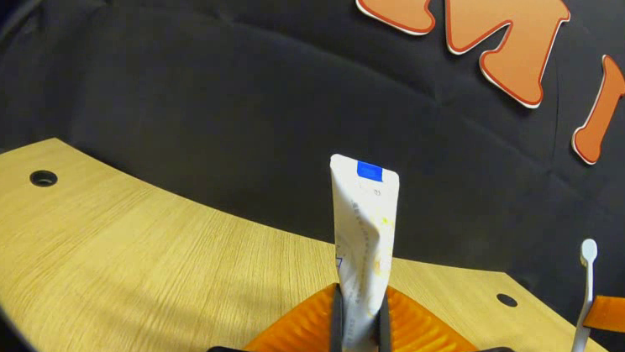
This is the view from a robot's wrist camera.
### What's the distance to the white toothpaste tube at [364, 235] from the camera position, in cm? Digits only.
12

### How far back from the lens is the point at [409, 282], in cm? Digits only.
40

### Find the distance between the point at [409, 282] and the white toothpaste tube at [364, 235]. I need it in cm. Digits only.
35

